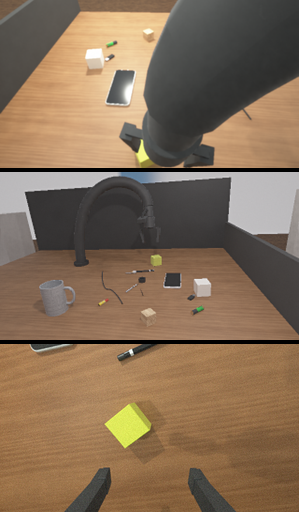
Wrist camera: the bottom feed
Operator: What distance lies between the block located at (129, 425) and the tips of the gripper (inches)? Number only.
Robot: 3.5
